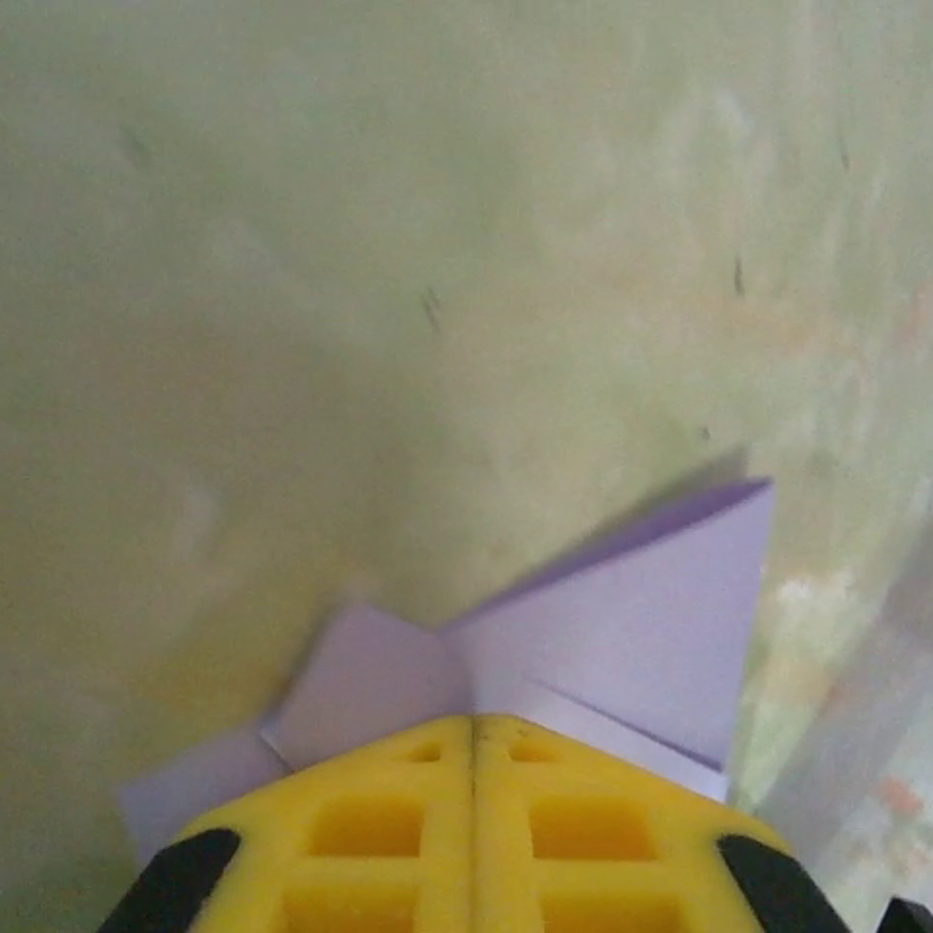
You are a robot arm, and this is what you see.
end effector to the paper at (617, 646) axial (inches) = 0.6
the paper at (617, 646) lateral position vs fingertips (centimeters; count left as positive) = -2.1
